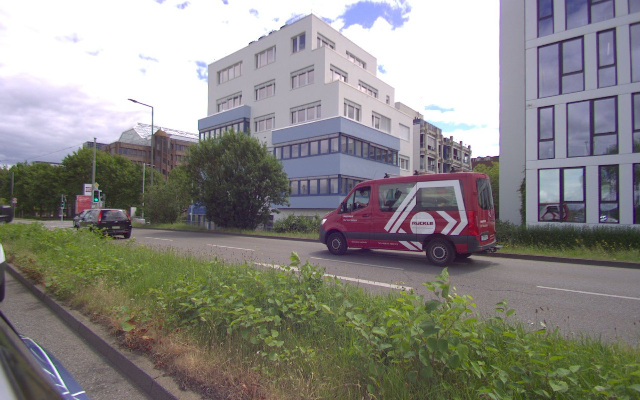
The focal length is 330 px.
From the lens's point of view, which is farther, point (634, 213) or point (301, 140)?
point (301, 140)

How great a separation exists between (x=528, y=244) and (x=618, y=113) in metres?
14.8

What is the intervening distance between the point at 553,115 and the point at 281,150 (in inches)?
901

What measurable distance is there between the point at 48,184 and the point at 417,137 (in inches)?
2856

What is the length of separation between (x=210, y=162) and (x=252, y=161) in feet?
10.6

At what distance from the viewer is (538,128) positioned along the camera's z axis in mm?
19362

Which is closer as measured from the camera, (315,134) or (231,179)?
(231,179)

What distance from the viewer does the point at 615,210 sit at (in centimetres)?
1713

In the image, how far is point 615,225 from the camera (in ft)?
55.6

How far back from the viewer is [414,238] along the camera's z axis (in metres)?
8.66

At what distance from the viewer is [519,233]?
7343 millimetres

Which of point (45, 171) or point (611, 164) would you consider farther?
point (45, 171)

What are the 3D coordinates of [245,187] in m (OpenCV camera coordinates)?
(-3.95, -0.65, 18.94)

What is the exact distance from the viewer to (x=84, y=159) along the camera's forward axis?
64.9 meters

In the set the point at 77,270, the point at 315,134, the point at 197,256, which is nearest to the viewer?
the point at 77,270

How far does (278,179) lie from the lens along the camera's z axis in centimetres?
1941

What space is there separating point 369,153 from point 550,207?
17106mm

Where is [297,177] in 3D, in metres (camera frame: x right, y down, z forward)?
(-1.69, -1.99, 32.45)

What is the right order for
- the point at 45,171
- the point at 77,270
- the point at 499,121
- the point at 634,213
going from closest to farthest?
1. the point at 77,270
2. the point at 634,213
3. the point at 499,121
4. the point at 45,171

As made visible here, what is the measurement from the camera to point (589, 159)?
58.0 feet

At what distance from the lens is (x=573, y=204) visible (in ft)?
59.9

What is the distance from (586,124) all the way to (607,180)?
23.2 ft

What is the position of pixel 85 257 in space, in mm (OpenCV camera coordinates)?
(-4328, 1075, 6274)
